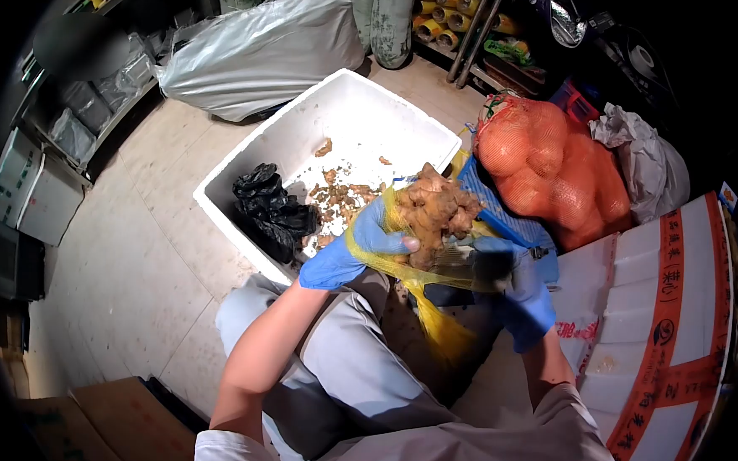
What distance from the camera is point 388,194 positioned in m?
0.254

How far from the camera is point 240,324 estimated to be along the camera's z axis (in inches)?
12.22

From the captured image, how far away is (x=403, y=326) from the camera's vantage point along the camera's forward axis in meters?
0.792

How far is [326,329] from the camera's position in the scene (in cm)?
31.8

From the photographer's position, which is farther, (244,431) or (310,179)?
(310,179)

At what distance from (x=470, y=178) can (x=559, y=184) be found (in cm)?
29.1

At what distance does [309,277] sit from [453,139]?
567 millimetres

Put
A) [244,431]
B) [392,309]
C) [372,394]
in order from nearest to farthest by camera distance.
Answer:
[244,431] < [372,394] < [392,309]

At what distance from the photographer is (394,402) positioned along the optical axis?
322mm

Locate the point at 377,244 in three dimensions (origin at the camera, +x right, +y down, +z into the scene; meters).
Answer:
(0.008, 0.013, 0.239)

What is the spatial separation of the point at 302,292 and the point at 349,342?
105 mm

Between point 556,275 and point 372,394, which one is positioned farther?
point 556,275

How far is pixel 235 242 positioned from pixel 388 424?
46.8 cm

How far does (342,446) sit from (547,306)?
0.360m

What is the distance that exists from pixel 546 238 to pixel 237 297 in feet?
2.950

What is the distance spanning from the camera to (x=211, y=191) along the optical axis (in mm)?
562

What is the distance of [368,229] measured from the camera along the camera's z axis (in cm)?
24.8

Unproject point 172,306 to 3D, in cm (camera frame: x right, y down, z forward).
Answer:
(-69.0, 26.4, 68.2)

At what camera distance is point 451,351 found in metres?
0.730

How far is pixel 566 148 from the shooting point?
1.800 feet

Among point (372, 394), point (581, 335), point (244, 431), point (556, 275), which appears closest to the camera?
point (244, 431)

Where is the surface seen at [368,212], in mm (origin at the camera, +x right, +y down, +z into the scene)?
(0, -18, 259)
